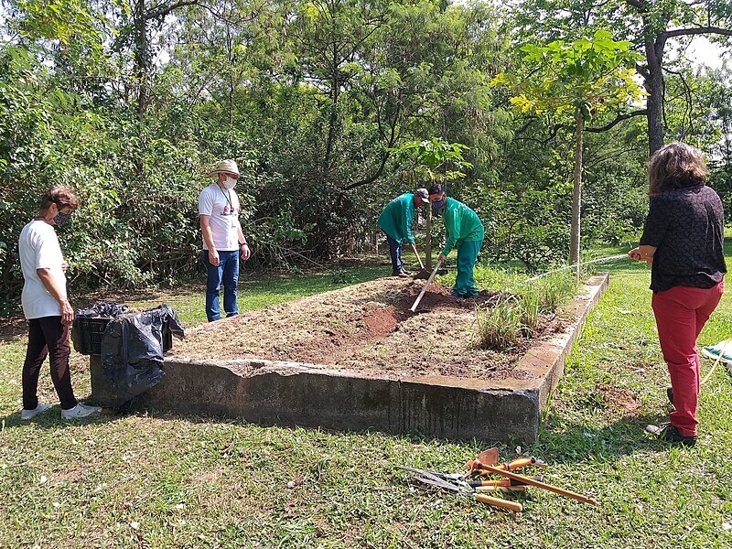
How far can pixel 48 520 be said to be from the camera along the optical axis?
9.02 ft

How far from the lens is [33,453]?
345 cm

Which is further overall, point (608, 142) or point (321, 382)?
point (608, 142)

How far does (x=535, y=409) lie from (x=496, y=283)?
14.1 feet

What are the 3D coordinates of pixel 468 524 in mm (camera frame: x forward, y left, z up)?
(2572, -474, -1152)

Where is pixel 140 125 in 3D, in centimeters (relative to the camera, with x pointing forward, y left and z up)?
(933, 376, 248)

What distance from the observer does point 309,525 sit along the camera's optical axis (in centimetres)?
262

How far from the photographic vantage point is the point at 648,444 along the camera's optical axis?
3295mm

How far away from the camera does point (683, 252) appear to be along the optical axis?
3242 millimetres

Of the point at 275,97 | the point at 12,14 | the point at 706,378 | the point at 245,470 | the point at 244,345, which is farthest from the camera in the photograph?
the point at 275,97

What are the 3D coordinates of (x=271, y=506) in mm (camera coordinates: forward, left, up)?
(2793, 473, -1159)

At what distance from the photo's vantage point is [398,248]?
9.03 m

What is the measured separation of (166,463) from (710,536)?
2792 millimetres

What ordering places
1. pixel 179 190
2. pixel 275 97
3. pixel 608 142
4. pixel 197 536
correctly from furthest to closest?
pixel 608 142 > pixel 275 97 > pixel 179 190 > pixel 197 536

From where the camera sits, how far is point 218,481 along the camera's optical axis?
3.04 meters

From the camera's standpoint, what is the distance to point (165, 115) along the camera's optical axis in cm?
1066

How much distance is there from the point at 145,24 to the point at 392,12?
5.77m

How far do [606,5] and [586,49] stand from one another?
10.2m

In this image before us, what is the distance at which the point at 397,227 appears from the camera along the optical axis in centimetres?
879

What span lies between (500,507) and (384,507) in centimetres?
55

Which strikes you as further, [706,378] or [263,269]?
[263,269]

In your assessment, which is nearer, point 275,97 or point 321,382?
point 321,382

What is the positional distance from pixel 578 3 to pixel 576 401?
1414 centimetres
